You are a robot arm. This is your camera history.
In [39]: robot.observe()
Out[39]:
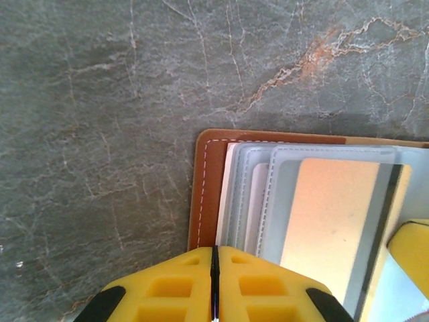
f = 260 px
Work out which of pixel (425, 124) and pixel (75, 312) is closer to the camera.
Pixel (75, 312)
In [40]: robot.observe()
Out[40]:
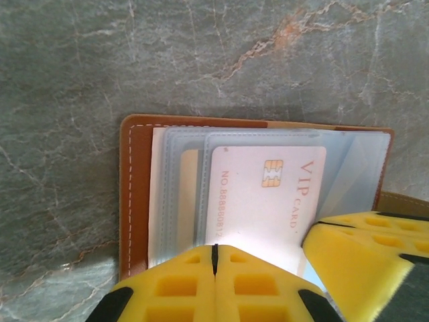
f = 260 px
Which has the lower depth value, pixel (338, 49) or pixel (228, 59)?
Pixel (228, 59)
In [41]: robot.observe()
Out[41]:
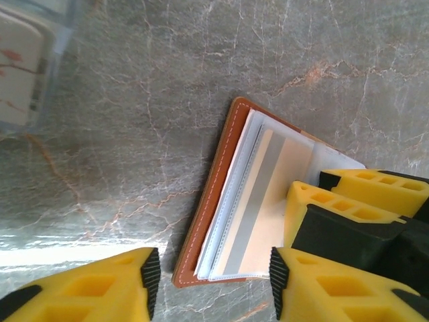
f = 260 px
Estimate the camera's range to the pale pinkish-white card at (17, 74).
8.6cm
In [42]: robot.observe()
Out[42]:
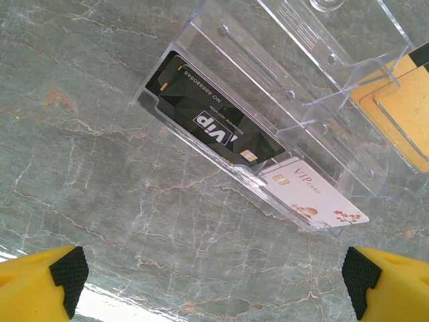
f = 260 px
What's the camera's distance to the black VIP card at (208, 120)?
17.5cm
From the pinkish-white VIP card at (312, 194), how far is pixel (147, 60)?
15.8cm
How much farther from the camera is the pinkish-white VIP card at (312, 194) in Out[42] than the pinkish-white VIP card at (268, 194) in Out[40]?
9.4cm
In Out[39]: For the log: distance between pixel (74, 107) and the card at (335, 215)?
9.4cm
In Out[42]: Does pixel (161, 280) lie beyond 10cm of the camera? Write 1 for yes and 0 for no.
1
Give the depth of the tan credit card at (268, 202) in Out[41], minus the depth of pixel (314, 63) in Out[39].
6.5cm
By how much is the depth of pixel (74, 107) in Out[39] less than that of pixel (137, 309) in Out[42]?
12.7cm
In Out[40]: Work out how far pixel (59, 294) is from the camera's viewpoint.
9.0cm
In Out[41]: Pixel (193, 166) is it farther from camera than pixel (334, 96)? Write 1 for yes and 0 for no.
0
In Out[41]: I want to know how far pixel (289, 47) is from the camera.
14.7cm
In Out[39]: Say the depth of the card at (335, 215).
9.8cm
